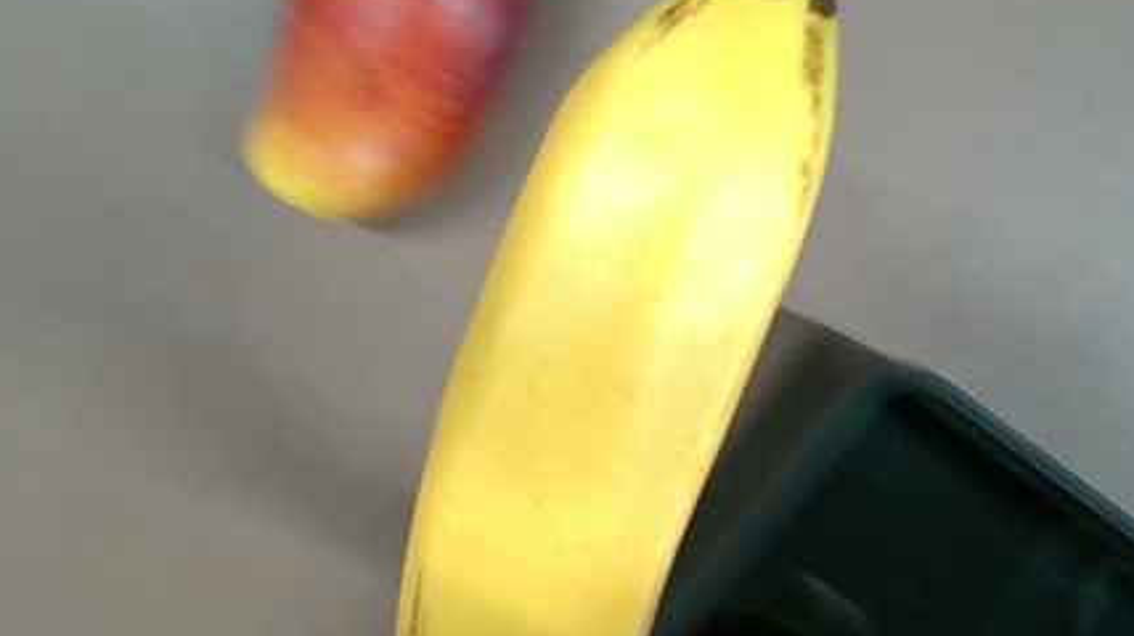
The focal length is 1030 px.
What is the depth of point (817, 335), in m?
0.337
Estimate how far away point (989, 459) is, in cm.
34.2
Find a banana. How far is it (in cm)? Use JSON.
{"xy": [650, 250], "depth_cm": 11.8}
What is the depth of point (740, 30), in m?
0.116
